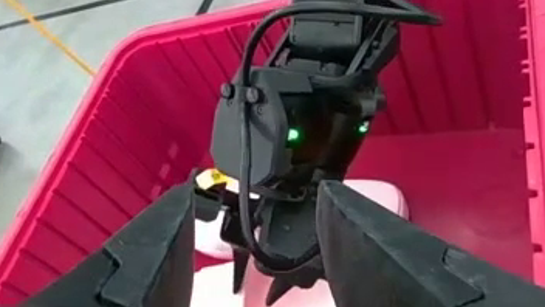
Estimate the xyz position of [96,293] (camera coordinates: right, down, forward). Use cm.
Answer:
(-2.2, 1.7, 6.0)

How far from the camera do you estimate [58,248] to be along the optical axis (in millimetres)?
472

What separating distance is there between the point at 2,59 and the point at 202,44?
12.883 feet

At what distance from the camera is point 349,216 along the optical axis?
3.57 inches

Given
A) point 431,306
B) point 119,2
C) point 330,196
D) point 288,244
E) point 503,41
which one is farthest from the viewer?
point 119,2

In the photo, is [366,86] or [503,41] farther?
[503,41]

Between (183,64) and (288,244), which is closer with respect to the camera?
(288,244)

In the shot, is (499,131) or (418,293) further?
(499,131)

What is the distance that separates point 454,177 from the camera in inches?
20.93

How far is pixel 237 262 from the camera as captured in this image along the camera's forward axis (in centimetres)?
46.1

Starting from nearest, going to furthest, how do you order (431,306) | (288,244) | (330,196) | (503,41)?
(431,306)
(330,196)
(288,244)
(503,41)

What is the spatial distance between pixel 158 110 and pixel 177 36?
10.6cm

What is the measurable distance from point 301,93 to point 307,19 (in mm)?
71

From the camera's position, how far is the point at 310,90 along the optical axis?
346mm

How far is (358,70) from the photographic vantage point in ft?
1.165

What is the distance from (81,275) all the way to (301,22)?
33.9 cm

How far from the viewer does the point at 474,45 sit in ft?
1.569

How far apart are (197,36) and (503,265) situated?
366mm

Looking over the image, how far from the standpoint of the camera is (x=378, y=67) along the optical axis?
368 millimetres

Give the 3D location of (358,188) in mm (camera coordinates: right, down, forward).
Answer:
(86, 35, 539)

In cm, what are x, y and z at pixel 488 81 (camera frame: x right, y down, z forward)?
(20.4, -7.0, 50.5)

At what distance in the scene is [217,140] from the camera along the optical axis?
352 millimetres

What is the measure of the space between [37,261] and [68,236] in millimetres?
40
